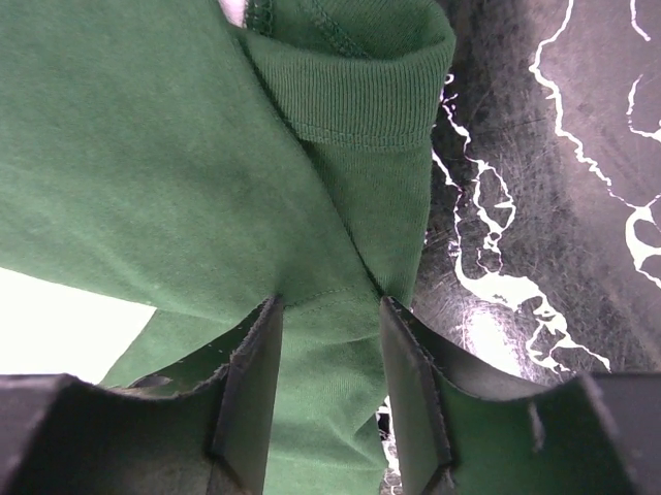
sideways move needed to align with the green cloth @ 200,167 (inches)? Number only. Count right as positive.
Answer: -1.6
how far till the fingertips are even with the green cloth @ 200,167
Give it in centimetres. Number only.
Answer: 1.9
